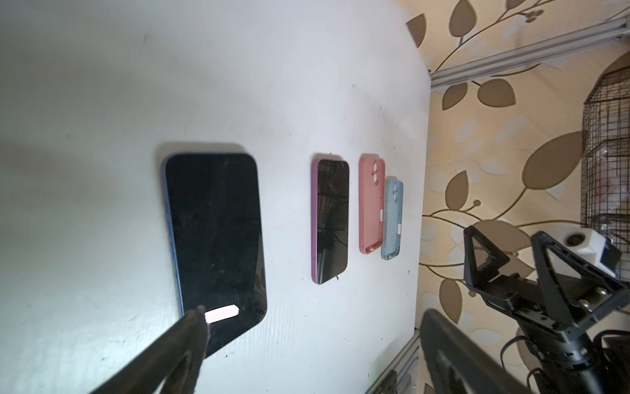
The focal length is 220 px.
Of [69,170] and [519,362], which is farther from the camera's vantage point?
[519,362]

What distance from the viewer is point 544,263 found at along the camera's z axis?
23.1 cm

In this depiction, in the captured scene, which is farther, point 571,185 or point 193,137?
point 571,185

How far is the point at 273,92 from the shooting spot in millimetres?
220

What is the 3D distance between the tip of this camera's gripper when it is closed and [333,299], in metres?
0.236

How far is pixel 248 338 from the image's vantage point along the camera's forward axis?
209 millimetres

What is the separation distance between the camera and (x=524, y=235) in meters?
0.547

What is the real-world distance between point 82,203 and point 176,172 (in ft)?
0.161

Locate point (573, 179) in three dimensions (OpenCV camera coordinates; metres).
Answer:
(0.598, -0.037, 0.506)

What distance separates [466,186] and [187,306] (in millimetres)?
722

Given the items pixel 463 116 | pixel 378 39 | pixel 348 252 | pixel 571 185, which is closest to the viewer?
pixel 348 252

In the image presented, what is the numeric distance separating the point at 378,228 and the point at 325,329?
191mm

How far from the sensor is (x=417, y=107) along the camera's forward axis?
0.570 metres

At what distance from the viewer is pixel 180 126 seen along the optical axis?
0.158 meters

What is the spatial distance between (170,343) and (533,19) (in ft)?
2.612

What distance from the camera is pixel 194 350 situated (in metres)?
0.085

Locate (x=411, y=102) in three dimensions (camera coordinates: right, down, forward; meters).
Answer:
(0.235, -0.212, 0.532)

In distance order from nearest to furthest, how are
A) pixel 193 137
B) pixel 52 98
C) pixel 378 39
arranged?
pixel 52 98
pixel 193 137
pixel 378 39

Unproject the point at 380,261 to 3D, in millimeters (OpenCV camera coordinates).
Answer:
(131, 119, 431)

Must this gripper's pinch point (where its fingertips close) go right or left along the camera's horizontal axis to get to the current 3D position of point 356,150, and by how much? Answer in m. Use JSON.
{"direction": "right", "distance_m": 0.066}

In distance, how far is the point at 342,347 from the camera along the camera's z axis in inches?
13.13

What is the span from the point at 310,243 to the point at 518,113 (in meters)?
0.679

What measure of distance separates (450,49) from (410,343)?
2.469ft

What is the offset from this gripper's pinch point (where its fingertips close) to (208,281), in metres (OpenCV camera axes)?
(-0.084, 0.012, 0.079)

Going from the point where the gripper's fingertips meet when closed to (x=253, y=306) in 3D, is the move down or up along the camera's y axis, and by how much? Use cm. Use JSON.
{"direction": "down", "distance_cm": 4.6}

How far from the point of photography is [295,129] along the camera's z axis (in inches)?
9.62

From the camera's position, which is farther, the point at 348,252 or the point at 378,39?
the point at 378,39
